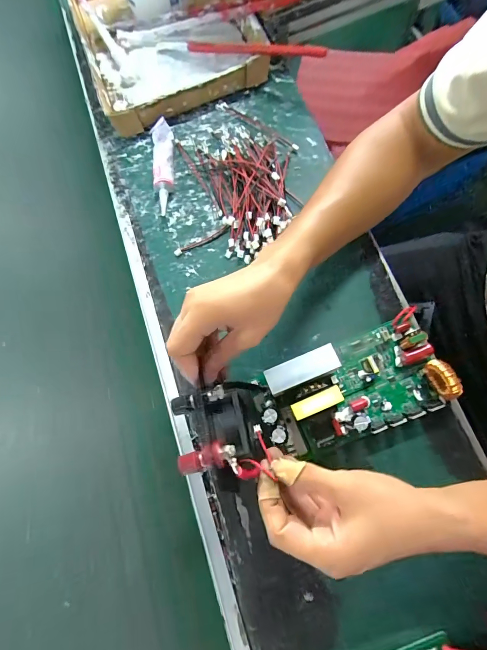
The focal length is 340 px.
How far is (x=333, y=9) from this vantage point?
0.519 m

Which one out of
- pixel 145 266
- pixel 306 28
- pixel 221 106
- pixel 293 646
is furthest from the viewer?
pixel 306 28

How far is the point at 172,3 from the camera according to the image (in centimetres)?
50.1

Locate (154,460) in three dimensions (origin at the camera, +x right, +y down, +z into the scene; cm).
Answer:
(-33.3, 50.6, 128.1)

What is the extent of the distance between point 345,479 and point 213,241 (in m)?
0.296

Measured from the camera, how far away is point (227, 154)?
1.406 feet

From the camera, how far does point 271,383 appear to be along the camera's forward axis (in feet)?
1.045

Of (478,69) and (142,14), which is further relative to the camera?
(142,14)

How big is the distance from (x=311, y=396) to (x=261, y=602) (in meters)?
0.202

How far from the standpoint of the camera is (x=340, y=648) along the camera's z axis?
0.310 meters

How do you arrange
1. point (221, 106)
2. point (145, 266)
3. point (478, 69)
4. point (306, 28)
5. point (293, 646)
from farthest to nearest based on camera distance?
point (306, 28) > point (221, 106) > point (145, 266) > point (293, 646) > point (478, 69)

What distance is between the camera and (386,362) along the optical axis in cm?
36.0

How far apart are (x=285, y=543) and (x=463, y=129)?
366 millimetres

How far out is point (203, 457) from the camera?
26.7 centimetres

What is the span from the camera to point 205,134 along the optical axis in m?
0.462

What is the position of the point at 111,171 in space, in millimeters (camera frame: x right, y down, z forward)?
(-182, -211, 471)

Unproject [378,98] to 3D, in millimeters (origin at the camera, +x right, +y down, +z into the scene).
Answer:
(378, -635, 956)

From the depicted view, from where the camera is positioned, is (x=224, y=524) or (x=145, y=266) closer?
(x=224, y=524)

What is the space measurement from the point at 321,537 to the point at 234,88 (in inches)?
20.85

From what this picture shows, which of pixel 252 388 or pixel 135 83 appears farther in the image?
pixel 135 83

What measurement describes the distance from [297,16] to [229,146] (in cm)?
26.4

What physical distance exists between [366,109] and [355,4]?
492mm

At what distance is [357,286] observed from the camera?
38.5 centimetres
